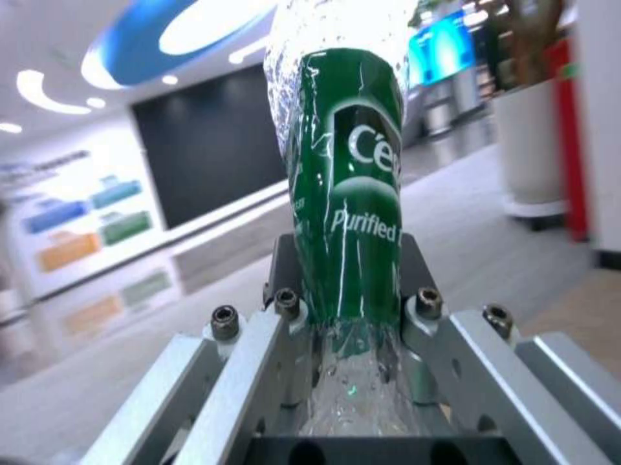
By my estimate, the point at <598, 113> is 91 centimeters from the camera.
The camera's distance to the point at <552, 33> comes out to 130 centimeters.
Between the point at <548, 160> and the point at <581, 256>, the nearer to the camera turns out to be the point at <581, 256>.
